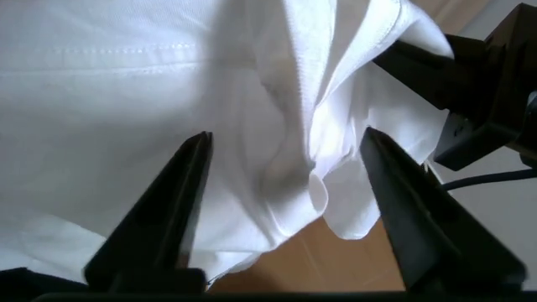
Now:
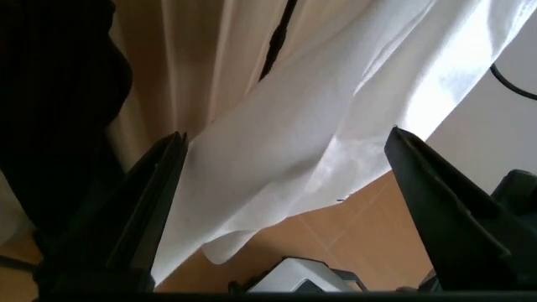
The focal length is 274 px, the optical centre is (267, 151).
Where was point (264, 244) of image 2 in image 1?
[267, 277]
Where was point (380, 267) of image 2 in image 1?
out of view
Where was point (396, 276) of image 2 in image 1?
out of view
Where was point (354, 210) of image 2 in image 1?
[376, 267]
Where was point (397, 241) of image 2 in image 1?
out of view
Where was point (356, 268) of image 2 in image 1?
out of view
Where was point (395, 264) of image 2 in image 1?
out of view
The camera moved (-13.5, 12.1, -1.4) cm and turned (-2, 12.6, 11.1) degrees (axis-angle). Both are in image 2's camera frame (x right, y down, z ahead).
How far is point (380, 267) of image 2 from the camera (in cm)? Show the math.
Match in image 1: out of view, so can't triangulate
Estimated depth ≈ 129.3 cm
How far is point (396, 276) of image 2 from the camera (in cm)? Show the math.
Match in image 1: out of view, so can't triangulate
Estimated depth ≈ 128.5 cm
